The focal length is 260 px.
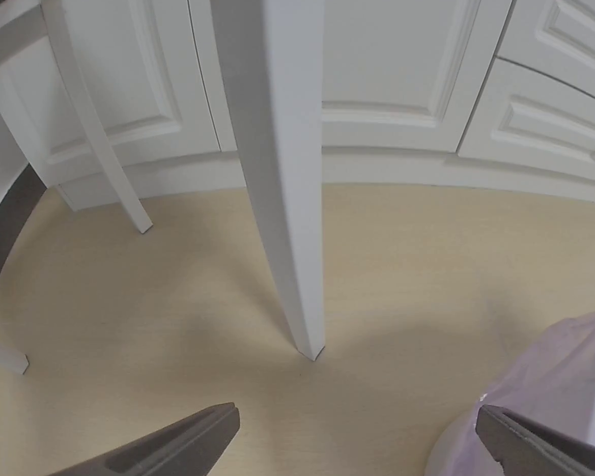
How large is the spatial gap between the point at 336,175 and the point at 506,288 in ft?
1.158

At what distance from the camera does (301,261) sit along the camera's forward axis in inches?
5.79

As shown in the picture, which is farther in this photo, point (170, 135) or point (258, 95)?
point (170, 135)

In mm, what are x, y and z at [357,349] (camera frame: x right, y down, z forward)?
(70, 136, 298)

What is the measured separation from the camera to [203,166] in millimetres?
468

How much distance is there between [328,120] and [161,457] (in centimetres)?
41.8

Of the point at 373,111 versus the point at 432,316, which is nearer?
the point at 432,316

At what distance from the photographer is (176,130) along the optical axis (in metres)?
0.400

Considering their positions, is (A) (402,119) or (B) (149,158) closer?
(A) (402,119)

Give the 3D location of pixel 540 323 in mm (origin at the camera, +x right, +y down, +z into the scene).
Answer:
(366, 121, 278)

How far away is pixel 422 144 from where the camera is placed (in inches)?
16.03

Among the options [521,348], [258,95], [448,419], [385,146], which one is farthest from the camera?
[385,146]

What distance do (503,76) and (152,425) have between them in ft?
2.207

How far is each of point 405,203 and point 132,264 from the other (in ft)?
1.594

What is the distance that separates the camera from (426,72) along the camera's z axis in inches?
12.44

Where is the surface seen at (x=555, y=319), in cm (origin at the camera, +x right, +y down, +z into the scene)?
(40.3, 11.9, 27.6)

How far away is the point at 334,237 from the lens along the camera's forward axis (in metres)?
0.416

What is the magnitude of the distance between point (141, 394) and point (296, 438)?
0.678 feet

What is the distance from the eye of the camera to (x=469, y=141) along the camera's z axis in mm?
387

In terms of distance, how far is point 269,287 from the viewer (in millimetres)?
368

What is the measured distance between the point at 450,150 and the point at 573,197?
0.441 metres

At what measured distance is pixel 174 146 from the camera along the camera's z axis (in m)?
0.423

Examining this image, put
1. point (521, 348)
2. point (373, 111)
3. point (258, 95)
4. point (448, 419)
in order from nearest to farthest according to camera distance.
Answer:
point (258, 95) → point (448, 419) → point (521, 348) → point (373, 111)
